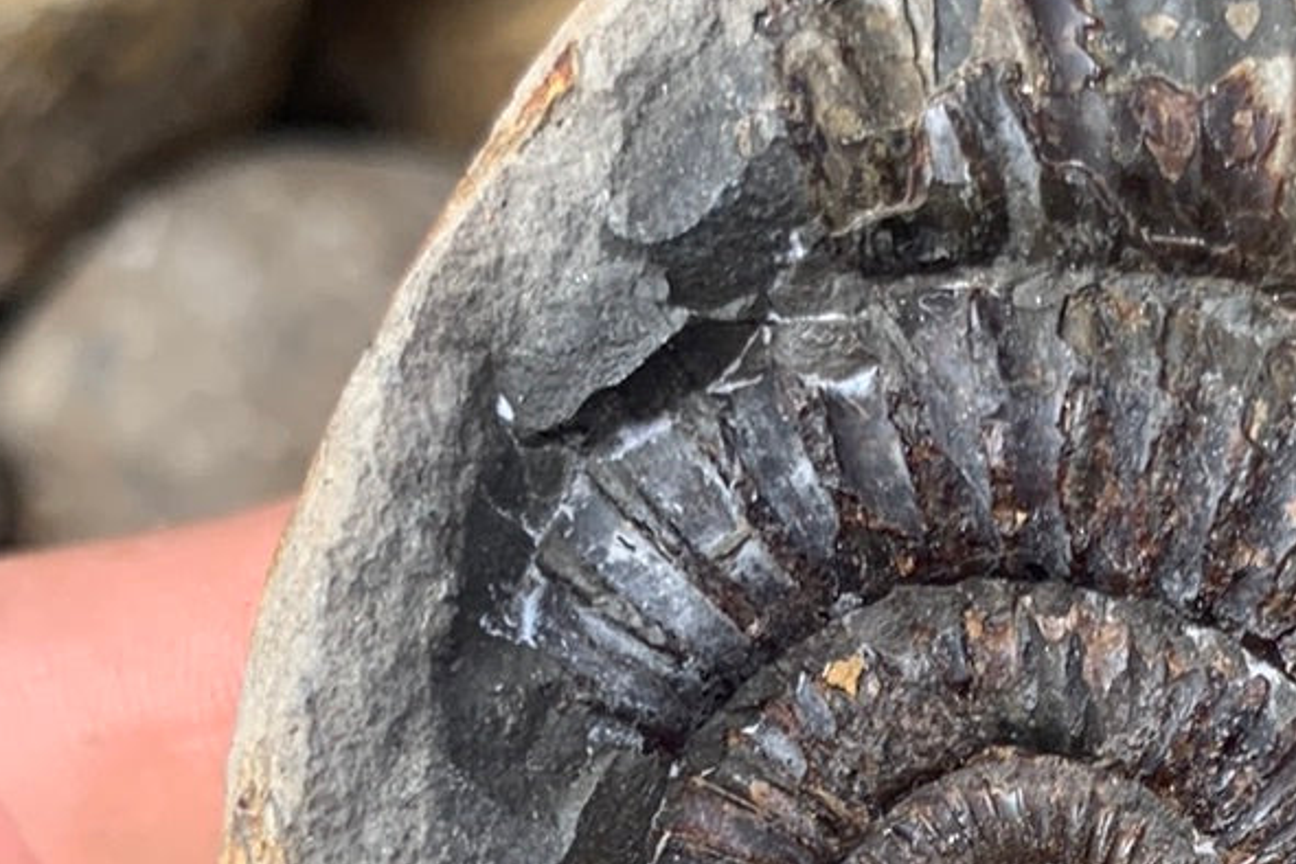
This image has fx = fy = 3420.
Checking: how far is the gray pebble at 202,338 from my camera right now? Answer in centimeters. Approx. 21.7 cm.
